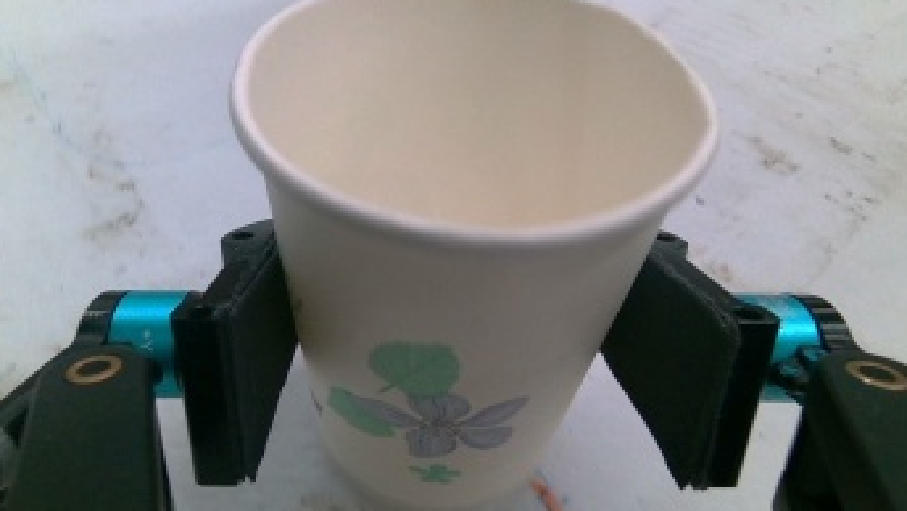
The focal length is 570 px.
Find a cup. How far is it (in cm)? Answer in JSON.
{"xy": [475, 125], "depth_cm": 10.2}
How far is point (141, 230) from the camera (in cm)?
17.0
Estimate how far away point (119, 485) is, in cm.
5.0
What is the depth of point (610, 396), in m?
0.140
